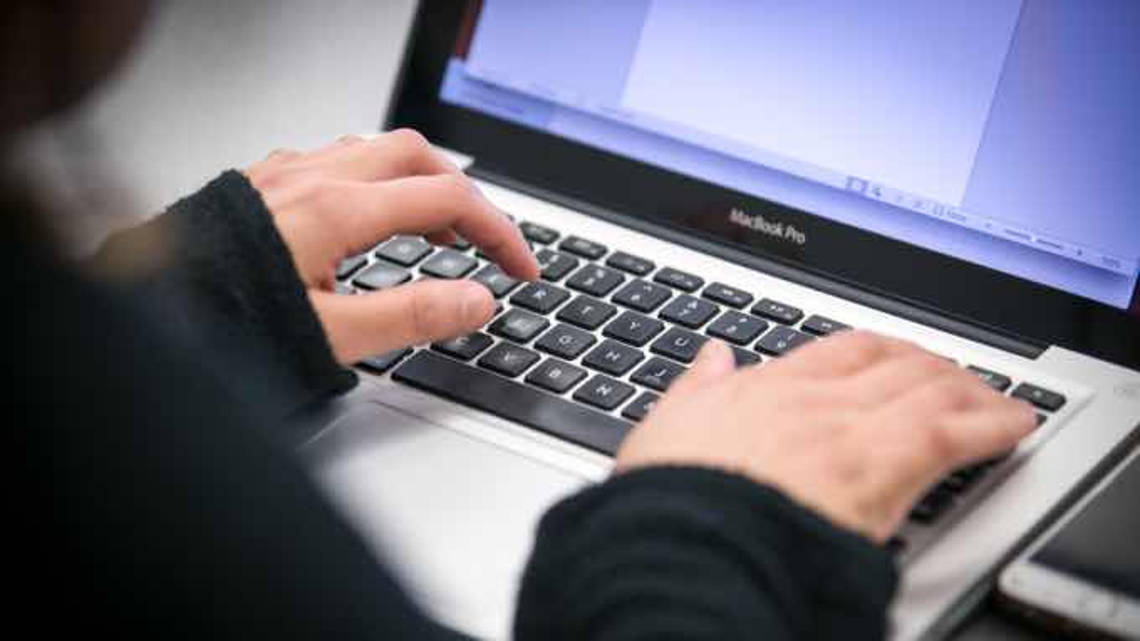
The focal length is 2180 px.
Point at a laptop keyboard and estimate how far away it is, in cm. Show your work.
Pixel: (609, 343)
Opposite edges: (337, 287), (1046, 418)
Size in the image = √((1046 − 337)² + (418 − 287)²) = 721 px
True size ≈ 24.0 cm
Depth = focal length × true size ÷ size in the image = 2180 × 24.0 ÷ 721 = 72.6 cm
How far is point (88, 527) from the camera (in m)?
0.512
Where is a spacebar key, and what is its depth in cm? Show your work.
Pixel: (513, 401)
Opposite edges: (403, 364), (624, 437)
Size in the image = √((624 − 403)² + (437 − 364)²) = 233 px
True size ≈ 7.5 cm
Depth = focal length × true size ÷ size in the image = 2180 × 7.5 ÷ 233 = 70.2 cm
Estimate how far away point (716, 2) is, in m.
0.765
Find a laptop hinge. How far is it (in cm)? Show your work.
Pixel: (777, 267)
Opposite edges: (465, 166), (1038, 353)
Size in the image = √((1038 − 465)² + (353 − 166)²) = 603 px
True size ≈ 20.6 cm
Depth = focal length × true size ÷ size in the image = 2180 × 20.6 ÷ 603 = 74.5 cm
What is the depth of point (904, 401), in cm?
63.9
